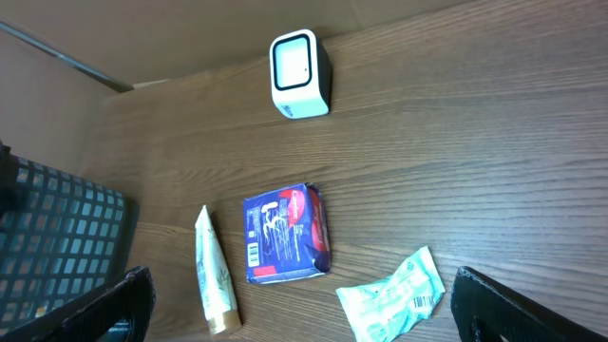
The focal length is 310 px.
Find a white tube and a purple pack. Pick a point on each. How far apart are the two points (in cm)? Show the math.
White tube: pixel (218, 298), depth ~ 48.0 cm
Purple pack: pixel (283, 213), depth ~ 44.4 cm
Offset across the image ~ 17.4 cm
Depth offset = 48.0 - 44.4 = 3.6 cm
Distance = sqrt(offset across the image**2 + depth offset**2) = sqrt(17.4**2 + 3.6**2) = 17.8 cm
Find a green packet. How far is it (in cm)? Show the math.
Location: (387, 304)
Edges: (349, 322), (439, 278)
Size in pixels = sqrt((439 - 349)**2 + (322 - 278)**2) = 100 px
Physical size ~ 12.5 cm
Depth = focal length * physical size / size in pixels = 310 * 12.5 / 100 = 38.8 cm
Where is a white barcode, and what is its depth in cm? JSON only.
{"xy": [252, 247], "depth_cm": 46.1}
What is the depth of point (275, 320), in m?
0.468
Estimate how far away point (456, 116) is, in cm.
42.5
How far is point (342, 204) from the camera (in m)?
0.471
